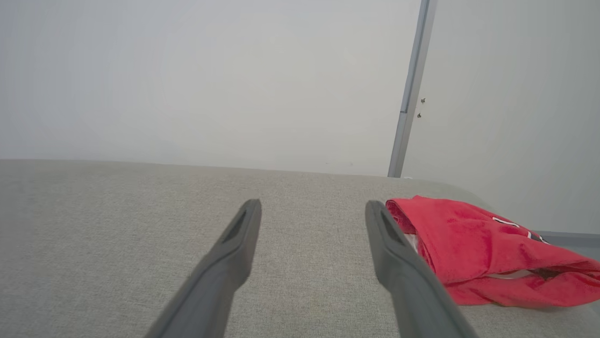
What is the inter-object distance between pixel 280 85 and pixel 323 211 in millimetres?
355

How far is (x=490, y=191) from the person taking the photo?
772 mm

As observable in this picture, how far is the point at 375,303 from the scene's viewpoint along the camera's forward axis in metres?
0.25

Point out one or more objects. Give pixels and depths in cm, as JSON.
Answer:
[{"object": "garment", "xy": [481, 248], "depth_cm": 27.5}]

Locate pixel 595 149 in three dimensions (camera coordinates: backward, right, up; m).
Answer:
(-0.705, 0.858, 0.055)

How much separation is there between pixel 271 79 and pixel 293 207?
350 mm

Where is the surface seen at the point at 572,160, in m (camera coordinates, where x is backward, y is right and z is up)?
(-0.721, 0.796, 0.025)

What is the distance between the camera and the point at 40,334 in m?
0.22

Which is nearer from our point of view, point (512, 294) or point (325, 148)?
point (512, 294)

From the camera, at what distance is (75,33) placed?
57.5cm

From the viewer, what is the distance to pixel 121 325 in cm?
22.5

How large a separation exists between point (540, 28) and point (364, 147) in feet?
1.71

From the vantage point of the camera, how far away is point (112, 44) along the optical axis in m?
0.58

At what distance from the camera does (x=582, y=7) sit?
57.2 cm

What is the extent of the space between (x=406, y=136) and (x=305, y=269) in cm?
52.1

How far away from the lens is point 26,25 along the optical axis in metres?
0.57

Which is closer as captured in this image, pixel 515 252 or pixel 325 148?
pixel 515 252
